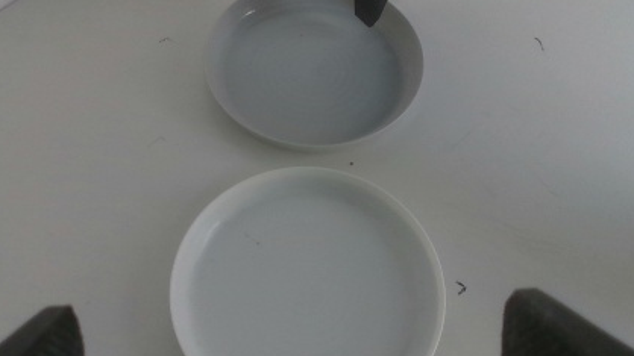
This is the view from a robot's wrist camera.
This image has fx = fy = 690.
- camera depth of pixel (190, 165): 0.563m.
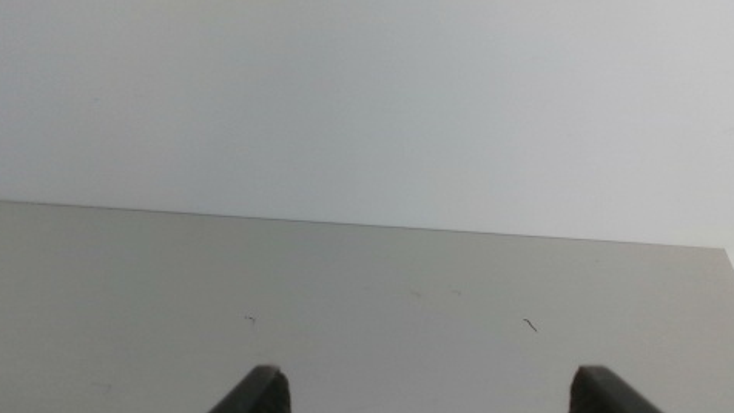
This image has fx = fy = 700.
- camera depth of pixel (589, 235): 0.610m.
